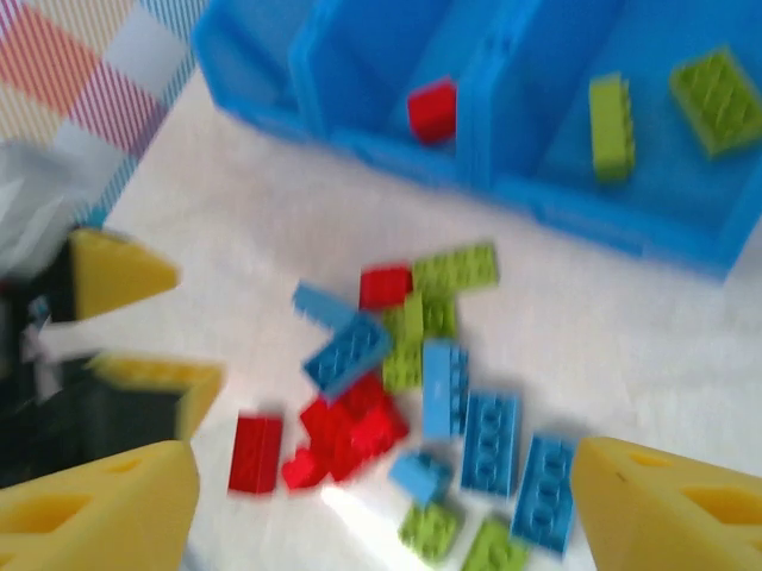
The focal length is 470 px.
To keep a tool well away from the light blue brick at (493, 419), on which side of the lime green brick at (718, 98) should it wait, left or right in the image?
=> right
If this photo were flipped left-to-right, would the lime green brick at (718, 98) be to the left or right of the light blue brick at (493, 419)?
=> left
